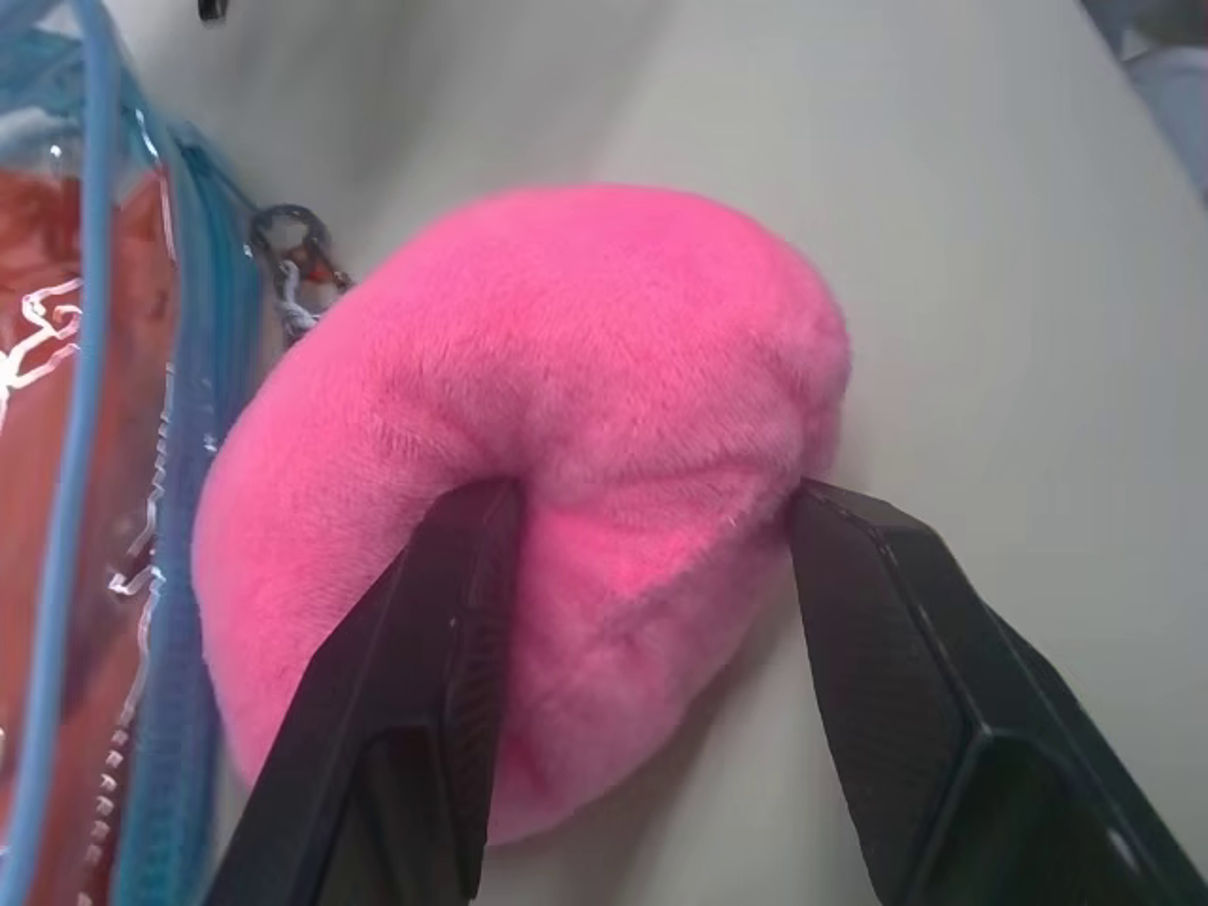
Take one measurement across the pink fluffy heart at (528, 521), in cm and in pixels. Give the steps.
Real span ≈ 7.3 cm
Edges: (285, 357), (729, 658)
Apparent span = √((729 - 285)² + (658 - 357)²) = 536 px
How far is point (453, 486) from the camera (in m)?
0.094
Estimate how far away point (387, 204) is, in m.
0.169
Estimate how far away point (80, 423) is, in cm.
11.8
